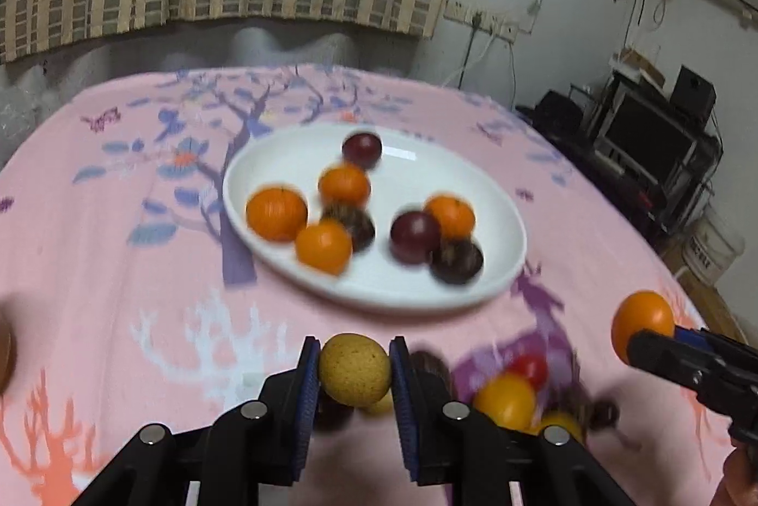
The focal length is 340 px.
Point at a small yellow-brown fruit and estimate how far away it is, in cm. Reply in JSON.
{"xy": [354, 370], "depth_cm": 10.6}
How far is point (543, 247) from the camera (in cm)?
31.4
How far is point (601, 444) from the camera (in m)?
0.166
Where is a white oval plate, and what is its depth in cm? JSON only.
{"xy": [500, 212], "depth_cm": 29.7}
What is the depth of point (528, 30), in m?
0.967
